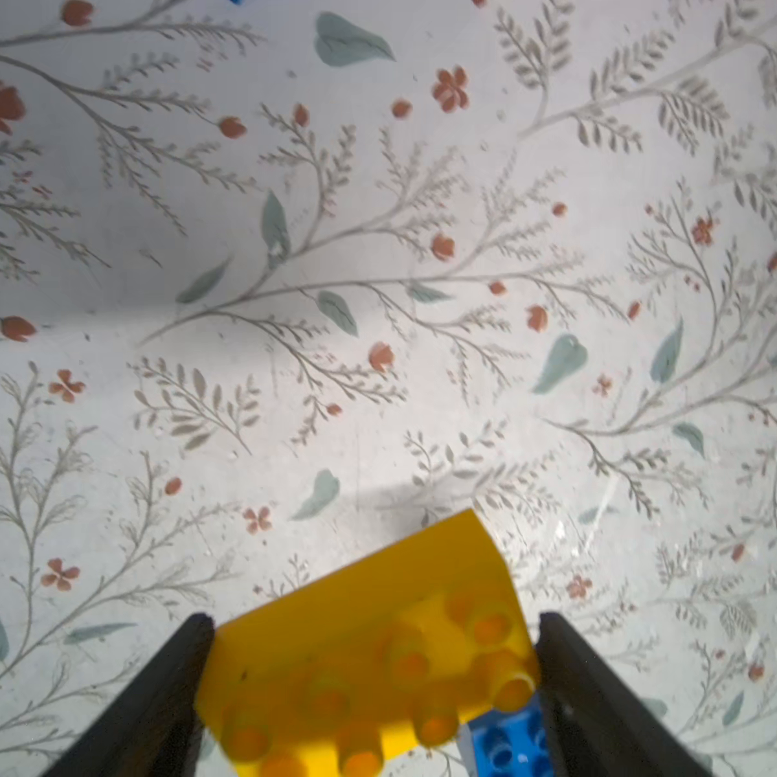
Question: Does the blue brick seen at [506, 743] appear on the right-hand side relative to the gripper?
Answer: Yes

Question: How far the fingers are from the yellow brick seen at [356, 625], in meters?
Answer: Approximately 0.015 meters.

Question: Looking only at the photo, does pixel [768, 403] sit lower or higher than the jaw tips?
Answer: Higher.

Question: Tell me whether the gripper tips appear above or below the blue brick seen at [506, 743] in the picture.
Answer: Above.

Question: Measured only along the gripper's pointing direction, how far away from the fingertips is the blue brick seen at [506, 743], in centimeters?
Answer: Roughly 1.5 centimeters.

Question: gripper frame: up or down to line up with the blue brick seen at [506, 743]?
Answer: Down.

